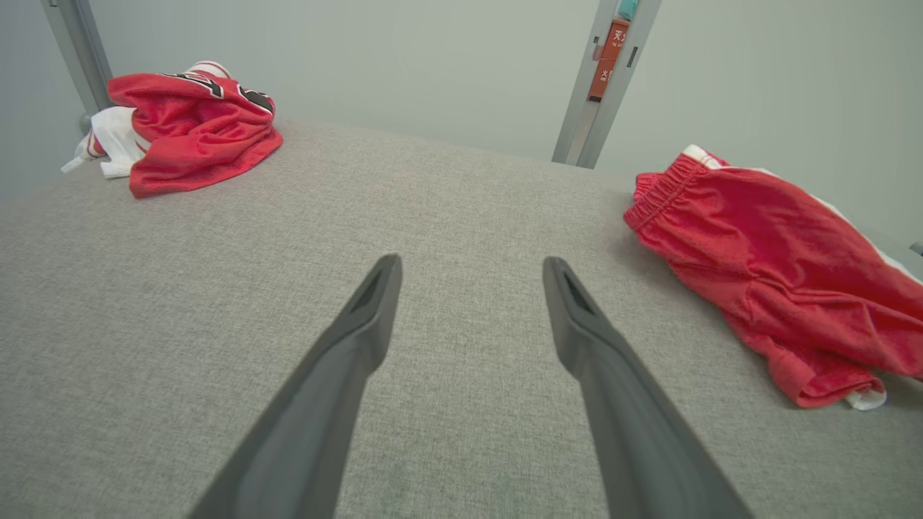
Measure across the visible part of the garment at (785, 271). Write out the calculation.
Physical size ≈ 9.4 cm
Edges: (729, 325), (843, 216)
Apparent size = √((843 − 729)² + (325 − 216)²) = 158 px
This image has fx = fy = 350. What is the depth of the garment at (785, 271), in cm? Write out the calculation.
Distance from the camera = focal length × physical size / apparent size = 350 × 9.4 / 158 = 20.8 cm
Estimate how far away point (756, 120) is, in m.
0.688
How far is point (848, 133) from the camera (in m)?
0.690
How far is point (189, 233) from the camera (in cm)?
24.5
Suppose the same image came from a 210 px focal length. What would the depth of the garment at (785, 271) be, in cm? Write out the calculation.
Distance from the camera = focal length × physical size / apparent size = 210 × 9.4 / 158 = 12.5 cm
